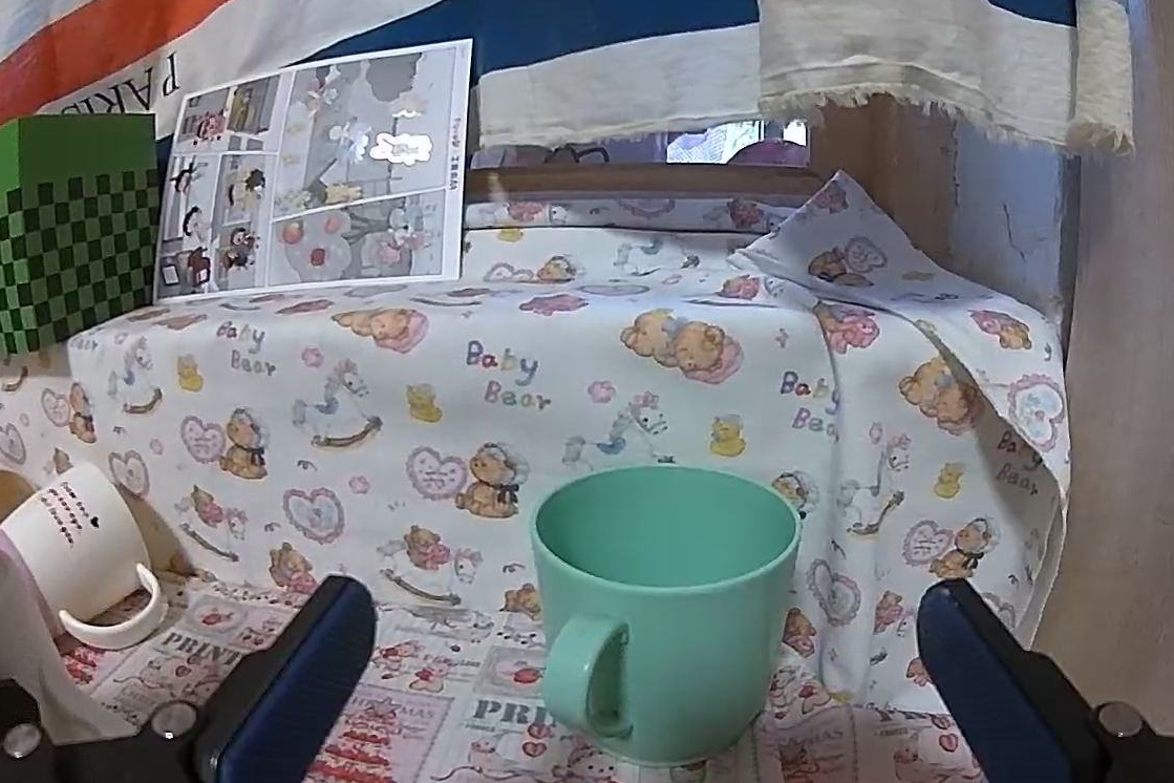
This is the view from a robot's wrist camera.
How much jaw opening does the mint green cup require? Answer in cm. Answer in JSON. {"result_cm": 7.8}
